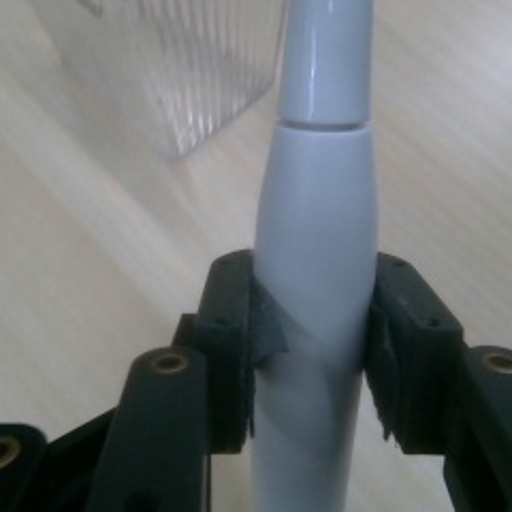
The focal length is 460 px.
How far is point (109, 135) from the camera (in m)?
0.249
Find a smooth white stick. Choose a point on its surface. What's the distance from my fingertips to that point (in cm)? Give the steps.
Where the fingertips would meet: pixel (300, 291), depth ≈ 11.2 cm
Smooth white stick: pixel (316, 237), depth ≈ 8.4 cm
Ahead = object depth - fingertip depth = 8.4 - 11.2 = -2.8 cm
Right of the fingertips ≈ 0.1 cm
Down from the fingertips ≈ -1.2 cm
Straight-line distance = sqrt(ahead^2 + right^2 + down^2) = sqrt((-2.8)^2 + 0.1^2 + (-1.2)^2) = 3.0 cm
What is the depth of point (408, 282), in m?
0.090
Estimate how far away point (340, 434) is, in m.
0.098
